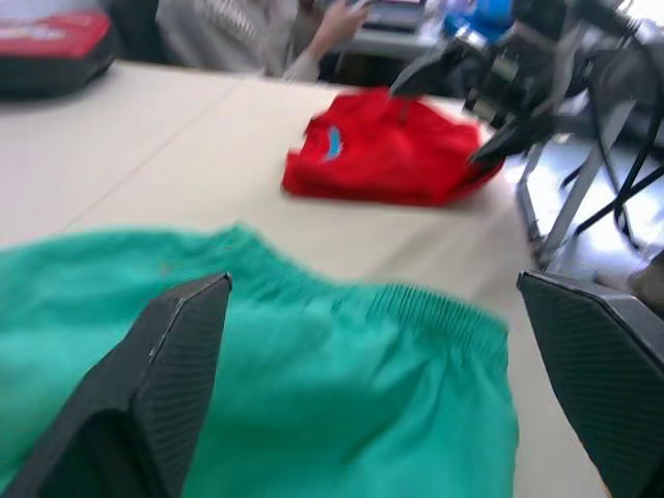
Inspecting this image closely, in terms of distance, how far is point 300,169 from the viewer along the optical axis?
42.7cm

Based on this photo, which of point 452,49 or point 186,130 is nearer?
point 452,49

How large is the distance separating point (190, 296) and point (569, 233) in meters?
0.392

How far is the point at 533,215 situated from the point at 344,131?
9.46 inches

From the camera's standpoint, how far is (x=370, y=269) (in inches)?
13.08

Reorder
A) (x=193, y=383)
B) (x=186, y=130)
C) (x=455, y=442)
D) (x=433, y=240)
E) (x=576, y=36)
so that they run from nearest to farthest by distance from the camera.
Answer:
(x=193, y=383) → (x=455, y=442) → (x=576, y=36) → (x=433, y=240) → (x=186, y=130)

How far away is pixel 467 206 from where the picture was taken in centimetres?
42.6

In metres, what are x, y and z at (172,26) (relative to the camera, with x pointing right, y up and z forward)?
(-0.351, 0.488, 0.886)

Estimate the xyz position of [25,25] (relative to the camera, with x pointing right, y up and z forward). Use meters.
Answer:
(-0.467, 0.340, 0.613)

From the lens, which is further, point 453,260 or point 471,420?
point 453,260

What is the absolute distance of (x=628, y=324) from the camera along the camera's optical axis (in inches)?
2.63

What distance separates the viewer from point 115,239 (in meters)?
0.304

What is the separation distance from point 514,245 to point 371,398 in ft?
0.801

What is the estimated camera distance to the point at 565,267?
0.346 meters

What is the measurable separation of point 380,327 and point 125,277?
0.569 feet

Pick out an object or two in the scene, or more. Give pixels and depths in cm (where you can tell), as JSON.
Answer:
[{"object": "t-shirt", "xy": [394, 156], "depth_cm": 43.6}, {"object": "shorts", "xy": [312, 385]}]

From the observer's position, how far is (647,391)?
61mm

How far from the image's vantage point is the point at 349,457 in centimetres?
18.5
